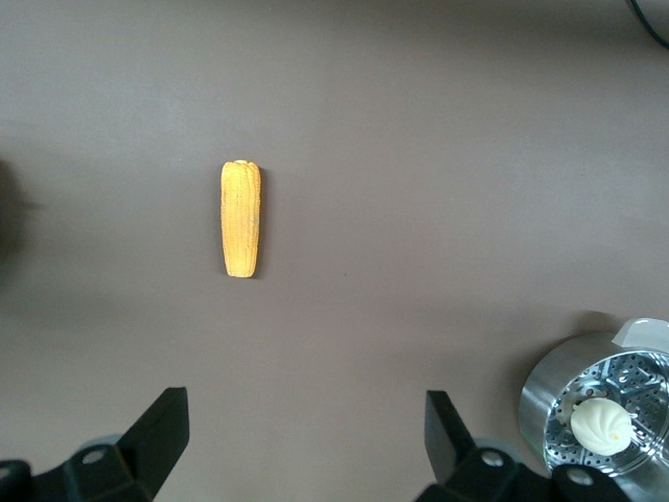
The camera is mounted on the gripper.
<question>Which way should you move, and how far in each direction, so you point directly at the corn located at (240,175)?</question>
<answer>10.9 cm left; 11.7 cm up.</answer>
<question>how far do I still have to push forward to be even with the corn</question>
<answer>37.2 cm.</answer>
